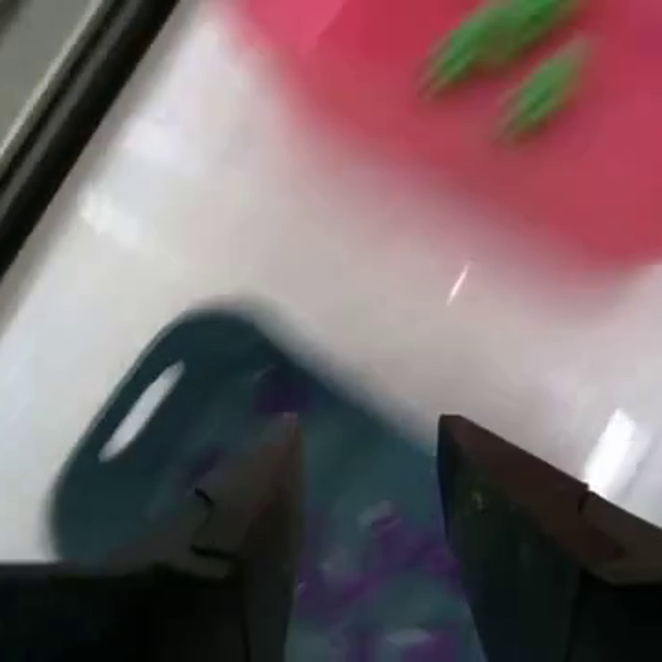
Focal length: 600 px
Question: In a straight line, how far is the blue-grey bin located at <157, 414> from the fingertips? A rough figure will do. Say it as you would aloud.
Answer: one hundred twenty millimetres

